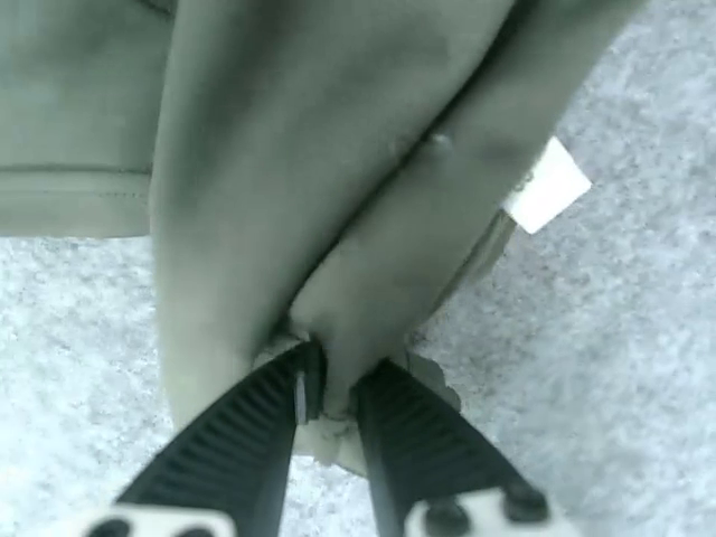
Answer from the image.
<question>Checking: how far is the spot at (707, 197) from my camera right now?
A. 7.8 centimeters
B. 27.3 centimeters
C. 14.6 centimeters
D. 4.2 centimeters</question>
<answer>C</answer>
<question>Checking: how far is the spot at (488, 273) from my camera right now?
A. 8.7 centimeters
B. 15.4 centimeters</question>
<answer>B</answer>
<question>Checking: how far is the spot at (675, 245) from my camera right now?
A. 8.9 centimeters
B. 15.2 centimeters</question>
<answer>B</answer>
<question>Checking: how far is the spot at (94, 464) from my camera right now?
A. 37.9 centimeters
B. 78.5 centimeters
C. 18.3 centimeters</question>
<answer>C</answer>
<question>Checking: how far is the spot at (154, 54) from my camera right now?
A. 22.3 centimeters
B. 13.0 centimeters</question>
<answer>B</answer>
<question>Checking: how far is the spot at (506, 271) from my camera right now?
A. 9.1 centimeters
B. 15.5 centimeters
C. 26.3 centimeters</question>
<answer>B</answer>
